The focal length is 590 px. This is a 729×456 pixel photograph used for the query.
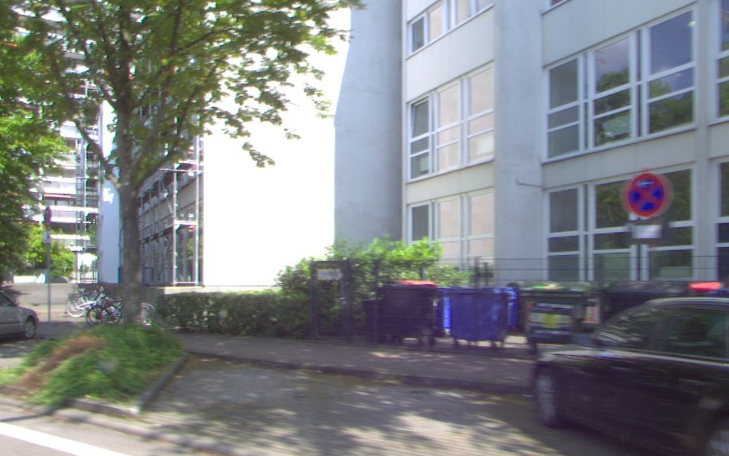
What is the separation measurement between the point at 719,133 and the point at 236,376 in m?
11.8

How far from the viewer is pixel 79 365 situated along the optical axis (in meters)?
7.94

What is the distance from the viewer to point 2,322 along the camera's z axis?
15662mm

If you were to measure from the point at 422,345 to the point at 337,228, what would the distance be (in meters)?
10.6

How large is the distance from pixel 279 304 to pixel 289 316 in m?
0.57

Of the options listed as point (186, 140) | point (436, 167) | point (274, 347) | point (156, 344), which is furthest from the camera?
point (436, 167)

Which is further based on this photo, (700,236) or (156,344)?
(700,236)

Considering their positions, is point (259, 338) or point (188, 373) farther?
point (259, 338)

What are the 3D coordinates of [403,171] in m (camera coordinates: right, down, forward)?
(1.53, -2.03, 22.81)

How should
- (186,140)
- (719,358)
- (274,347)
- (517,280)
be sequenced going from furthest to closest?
(517,280) > (274,347) > (186,140) > (719,358)

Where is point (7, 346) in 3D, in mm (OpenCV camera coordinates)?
(-8607, 2782, 14901)

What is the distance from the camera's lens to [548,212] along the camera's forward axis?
60.1ft

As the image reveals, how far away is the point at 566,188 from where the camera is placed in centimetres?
1763

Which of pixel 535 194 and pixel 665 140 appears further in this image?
pixel 535 194

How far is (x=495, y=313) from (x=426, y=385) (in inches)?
123

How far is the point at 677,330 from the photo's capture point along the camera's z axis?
473cm

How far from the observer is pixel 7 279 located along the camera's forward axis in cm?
3479

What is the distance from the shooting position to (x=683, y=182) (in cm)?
1619

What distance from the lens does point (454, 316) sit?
492 inches

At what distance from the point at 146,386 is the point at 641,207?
7.16 meters

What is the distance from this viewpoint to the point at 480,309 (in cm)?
1220

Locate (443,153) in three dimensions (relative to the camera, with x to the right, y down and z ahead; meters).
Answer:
(3.15, -2.80, 23.47)

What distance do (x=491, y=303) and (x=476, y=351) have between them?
1.00 m
